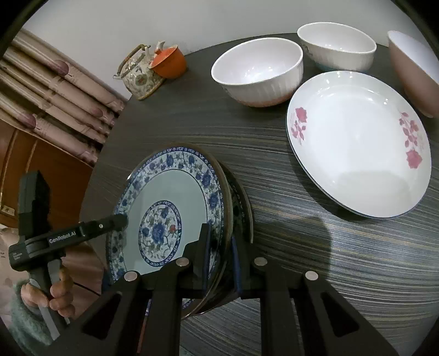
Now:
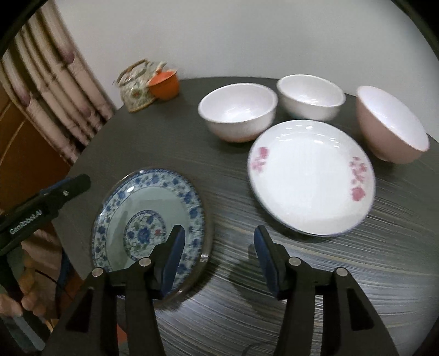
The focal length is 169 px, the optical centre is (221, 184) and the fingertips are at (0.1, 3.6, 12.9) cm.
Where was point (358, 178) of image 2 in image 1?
[411, 139]
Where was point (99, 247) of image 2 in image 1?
[116, 247]
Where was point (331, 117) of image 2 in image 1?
[366, 65]
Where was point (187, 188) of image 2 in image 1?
[204, 167]
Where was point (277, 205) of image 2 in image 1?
[328, 179]
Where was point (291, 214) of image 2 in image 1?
[346, 189]
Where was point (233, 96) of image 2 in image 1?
[249, 55]
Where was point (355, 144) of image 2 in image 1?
[400, 98]
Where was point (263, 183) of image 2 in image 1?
[308, 153]
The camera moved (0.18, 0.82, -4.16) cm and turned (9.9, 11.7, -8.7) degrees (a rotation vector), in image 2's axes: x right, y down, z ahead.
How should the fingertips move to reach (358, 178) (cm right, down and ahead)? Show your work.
In image 1: (411, 139)
Lens distortion: too large to triangulate
Estimated depth ≈ 16.7 cm
Right of the camera ≈ 17.9 cm
Down from the camera ≈ -0.8 cm
Offset = (right, down, depth) − fingertips = (17.9, -0.8, 16.7) − (0.1, 3.6, 12.9) = (17.8, -4.4, 3.8) cm
If I closed now, would that point be between the fingertips? no
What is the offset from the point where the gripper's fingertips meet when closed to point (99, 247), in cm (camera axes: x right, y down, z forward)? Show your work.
In image 1: (116, 247)
Lens distortion: too large to triangulate
Estimated depth ≈ 18.5 cm
Right of the camera ≈ -17.8 cm
Down from the camera ≈ 9.2 cm
Offset = (right, down, depth) − fingertips = (-17.8, 9.2, 18.5) − (0.1, 3.6, 12.9) = (-17.9, 5.6, 5.6) cm
If I closed now, would that point be between the fingertips? no
